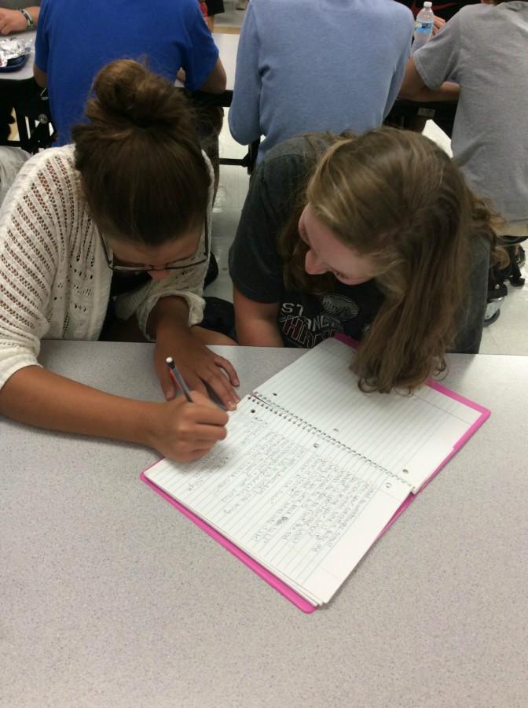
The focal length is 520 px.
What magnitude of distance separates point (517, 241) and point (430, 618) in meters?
1.56

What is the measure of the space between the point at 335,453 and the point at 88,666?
41 centimetres

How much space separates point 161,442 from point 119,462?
66 mm

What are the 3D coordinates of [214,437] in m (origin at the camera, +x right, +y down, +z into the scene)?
(-0.07, 0.12, 0.73)

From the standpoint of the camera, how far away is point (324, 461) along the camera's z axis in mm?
752

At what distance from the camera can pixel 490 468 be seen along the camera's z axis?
78 cm

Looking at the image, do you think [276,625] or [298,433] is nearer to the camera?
[276,625]

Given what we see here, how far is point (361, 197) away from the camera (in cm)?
71

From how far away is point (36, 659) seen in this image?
1.77 feet

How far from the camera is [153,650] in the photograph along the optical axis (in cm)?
55

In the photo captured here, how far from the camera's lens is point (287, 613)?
596 millimetres

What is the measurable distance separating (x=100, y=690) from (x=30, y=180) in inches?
27.8

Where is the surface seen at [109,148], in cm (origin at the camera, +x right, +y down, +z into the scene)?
(-21, -28, 71)

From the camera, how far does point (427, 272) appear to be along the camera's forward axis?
793 mm

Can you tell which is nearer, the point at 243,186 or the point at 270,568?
the point at 270,568

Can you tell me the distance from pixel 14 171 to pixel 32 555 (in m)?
0.94

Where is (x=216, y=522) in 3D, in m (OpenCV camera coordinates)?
(-0.06, 0.21, 0.66)

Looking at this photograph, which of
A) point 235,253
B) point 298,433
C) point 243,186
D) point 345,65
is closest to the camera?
point 298,433

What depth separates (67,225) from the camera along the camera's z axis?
861mm

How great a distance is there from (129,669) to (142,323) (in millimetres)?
693

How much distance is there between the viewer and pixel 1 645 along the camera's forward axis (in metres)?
0.55

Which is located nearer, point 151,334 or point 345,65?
point 151,334

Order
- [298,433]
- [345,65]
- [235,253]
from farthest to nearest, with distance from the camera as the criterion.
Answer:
[345,65] > [235,253] > [298,433]
